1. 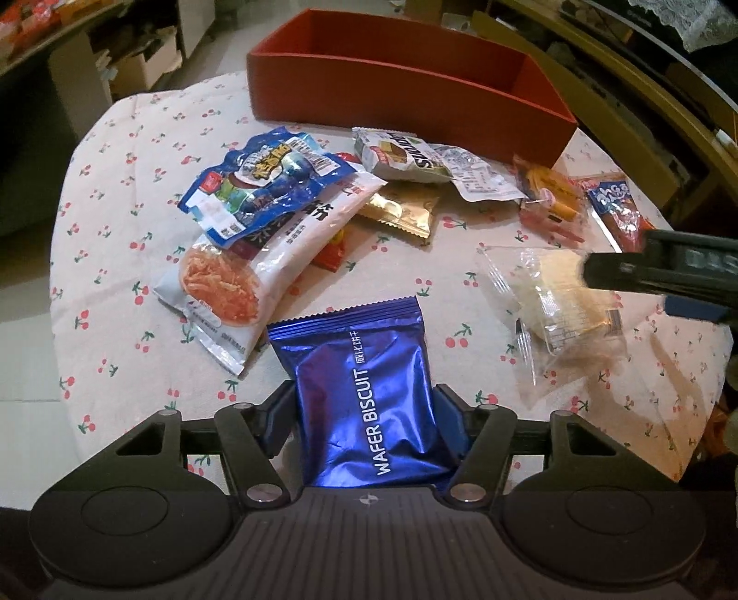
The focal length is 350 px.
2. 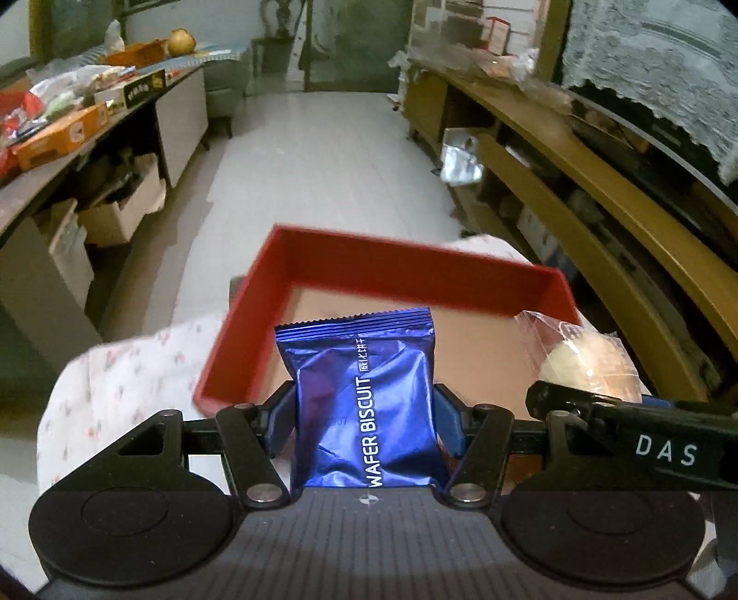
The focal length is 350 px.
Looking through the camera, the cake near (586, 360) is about 140 millimeters away.
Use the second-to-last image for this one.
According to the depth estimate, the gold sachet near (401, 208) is 220 millimeters from the camera.
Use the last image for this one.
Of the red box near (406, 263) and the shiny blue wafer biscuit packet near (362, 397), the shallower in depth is the shiny blue wafer biscuit packet.
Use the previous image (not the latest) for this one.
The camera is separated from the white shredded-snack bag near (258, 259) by 166 millimeters.
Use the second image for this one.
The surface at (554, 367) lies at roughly 147 millimeters from the camera.
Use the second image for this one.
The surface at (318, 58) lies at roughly 1921 millimeters from the camera.
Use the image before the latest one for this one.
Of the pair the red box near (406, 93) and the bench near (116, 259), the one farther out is the red box.
